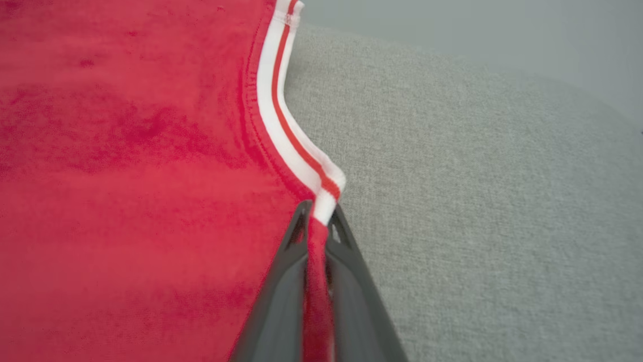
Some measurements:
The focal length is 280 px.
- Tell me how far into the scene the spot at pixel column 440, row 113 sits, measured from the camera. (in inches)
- 7.5 inches from the camera.
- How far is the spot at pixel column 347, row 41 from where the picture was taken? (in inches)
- 9.2 inches from the camera.
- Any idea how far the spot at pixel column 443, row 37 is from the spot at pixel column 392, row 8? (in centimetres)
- They're about 10.0 centimetres apart.
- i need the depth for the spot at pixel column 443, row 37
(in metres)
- Estimated at 0.478 metres.
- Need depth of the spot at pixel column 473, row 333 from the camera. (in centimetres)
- It's about 10.9 centimetres away.
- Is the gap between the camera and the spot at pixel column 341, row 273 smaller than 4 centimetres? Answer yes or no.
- No.
